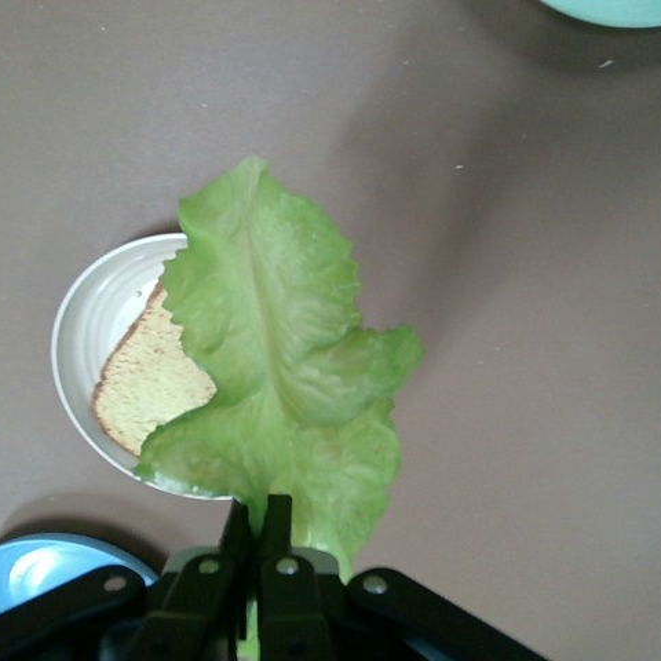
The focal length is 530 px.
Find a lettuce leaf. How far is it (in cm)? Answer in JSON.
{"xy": [270, 372], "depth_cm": 14.7}
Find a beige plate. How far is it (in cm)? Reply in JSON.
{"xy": [77, 331], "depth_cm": 35.4}
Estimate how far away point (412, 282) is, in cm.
34.1
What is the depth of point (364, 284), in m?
0.344
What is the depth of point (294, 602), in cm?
10.4
